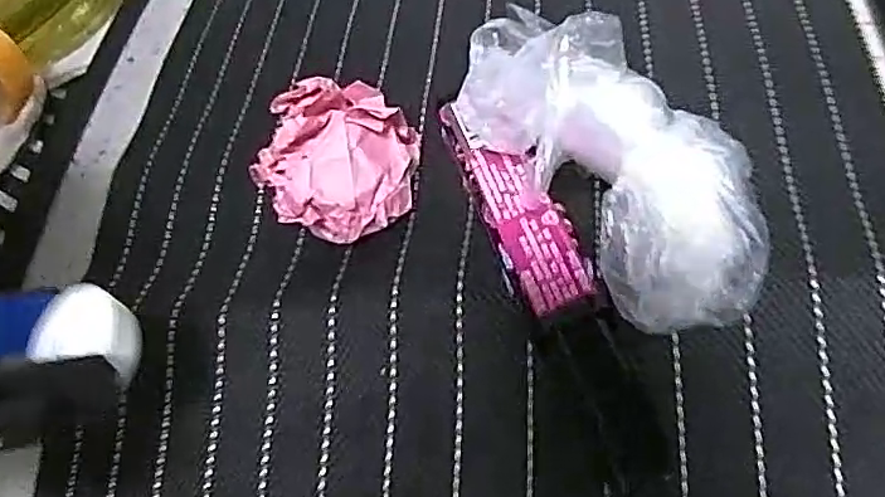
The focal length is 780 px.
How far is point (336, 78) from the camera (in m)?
0.29
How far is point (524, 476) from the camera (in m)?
0.20
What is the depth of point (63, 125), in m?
0.32
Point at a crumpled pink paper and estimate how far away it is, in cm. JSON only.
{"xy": [339, 160], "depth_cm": 21.8}
